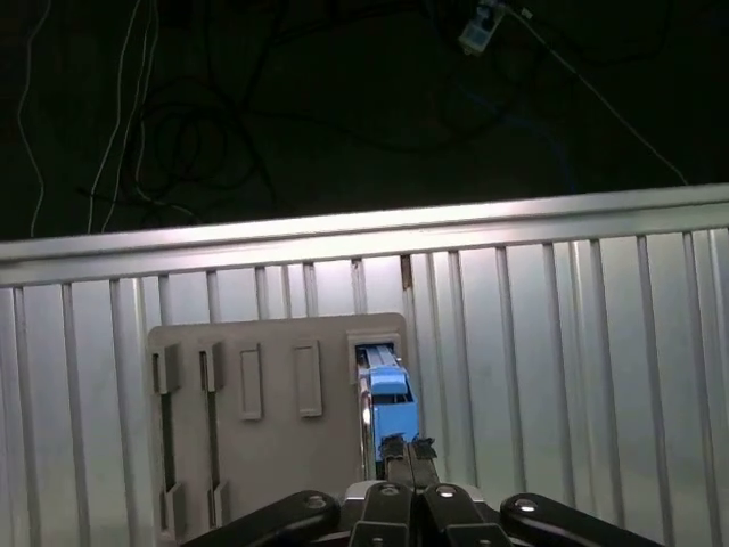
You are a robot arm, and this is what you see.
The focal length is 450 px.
<question>Compute the depth of pixel [37, 269] in camera coordinates. A rough figure will do.</question>
<answer>0.36 meters.</answer>
<question>Say which is more distant from the camera: pixel [242, 160] or pixel [635, 424].</question>
<answer>Pixel [242, 160].</answer>
<question>what is distance of pixel [676, 462] to the camera
A rough figure will do.</question>
<answer>0.37 meters.</answer>
<question>Is pixel [155, 198] less than 2.7 meters away from where the picture was taken? Reply YES or NO.</question>
<answer>YES.</answer>
<question>Please report the distance between the lens and pixel [644, 497]. A rough figure will do.</question>
<answer>0.37 meters.</answer>
<question>i need the depth for pixel [19, 440]
A rough figure will do.</question>
<answer>0.36 meters.</answer>
